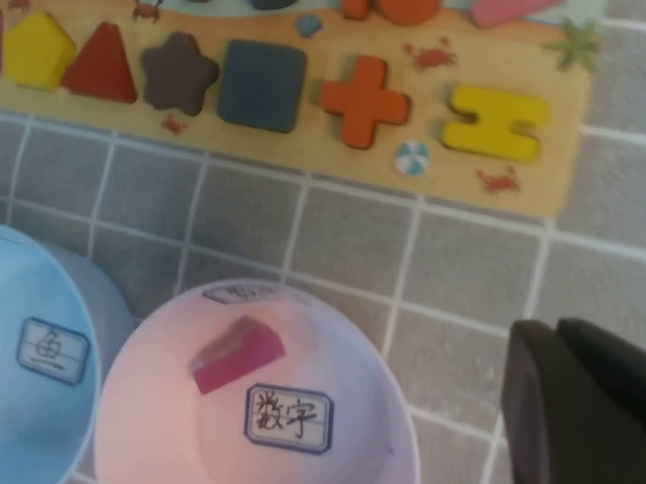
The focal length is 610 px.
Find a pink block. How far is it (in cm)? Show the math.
Pixel: (237, 353)
Opposite edges: (191, 372), (273, 331)
Size in the image = √((273 − 191)² + (372 − 331)²) = 92 px
Real size ≈ 4.1 cm
Distance from the camera = focal length × real size / size in the image = 610 × 4.1 / 92 = 27.2 cm
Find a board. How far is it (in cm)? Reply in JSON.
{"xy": [304, 162], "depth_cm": 25.5}
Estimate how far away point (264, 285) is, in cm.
22.2
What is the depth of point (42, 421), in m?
0.290
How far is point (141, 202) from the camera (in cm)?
28.0
